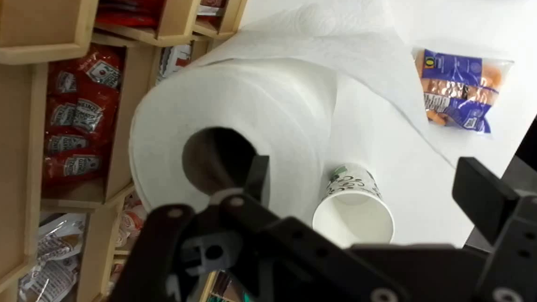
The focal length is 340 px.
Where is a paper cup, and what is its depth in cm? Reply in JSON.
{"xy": [351, 213], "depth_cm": 45.9}
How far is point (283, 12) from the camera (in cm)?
42.4
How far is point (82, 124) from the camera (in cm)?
31.1
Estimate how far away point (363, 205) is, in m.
0.464
